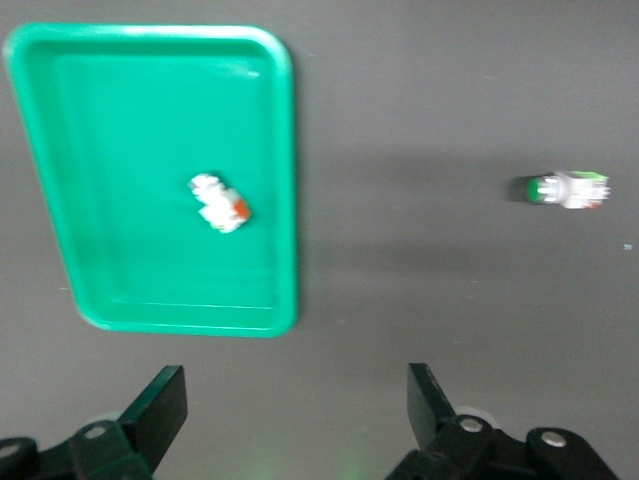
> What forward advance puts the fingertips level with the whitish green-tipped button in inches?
Looks like 8.7 inches.
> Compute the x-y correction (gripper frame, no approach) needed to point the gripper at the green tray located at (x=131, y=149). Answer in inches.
You'd move 7.7 inches left and 5.6 inches up.
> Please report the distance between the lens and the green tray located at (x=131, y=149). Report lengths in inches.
Somewhere near 16.2 inches.
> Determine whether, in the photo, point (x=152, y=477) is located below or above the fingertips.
In the photo, point (x=152, y=477) is below the fingertips.
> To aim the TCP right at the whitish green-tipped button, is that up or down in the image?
Up, in the camera frame.
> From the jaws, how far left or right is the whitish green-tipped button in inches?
That's 9.8 inches right.
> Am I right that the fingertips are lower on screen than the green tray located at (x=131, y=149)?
Yes.
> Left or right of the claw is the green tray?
Left, no doubt.
